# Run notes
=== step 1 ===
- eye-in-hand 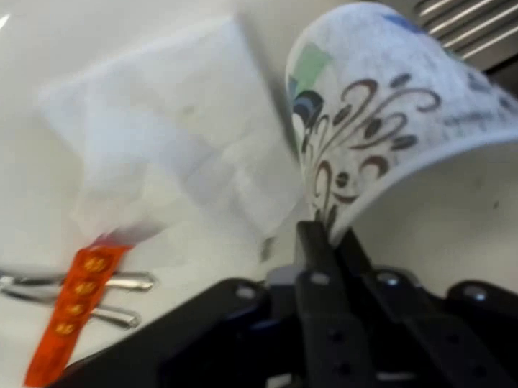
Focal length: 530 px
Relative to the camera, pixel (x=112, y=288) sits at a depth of 38.8 cm.
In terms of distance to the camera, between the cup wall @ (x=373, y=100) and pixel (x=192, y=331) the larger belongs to the cup wall @ (x=373, y=100).
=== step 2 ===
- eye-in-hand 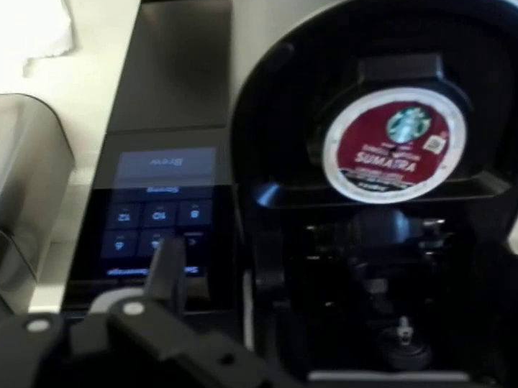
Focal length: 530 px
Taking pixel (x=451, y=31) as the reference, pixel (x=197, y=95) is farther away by 15.9 cm.
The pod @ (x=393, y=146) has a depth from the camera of 19.2 cm.
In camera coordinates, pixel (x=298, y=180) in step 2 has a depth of 22.5 cm.
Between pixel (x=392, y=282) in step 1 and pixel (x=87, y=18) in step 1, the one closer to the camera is pixel (x=392, y=282) in step 1.
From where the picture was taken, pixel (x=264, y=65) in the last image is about 17.4 cm away.
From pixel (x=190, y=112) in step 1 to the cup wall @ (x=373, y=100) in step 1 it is 15.4 cm.
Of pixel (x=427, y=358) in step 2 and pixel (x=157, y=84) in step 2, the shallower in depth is pixel (x=427, y=358) in step 2.
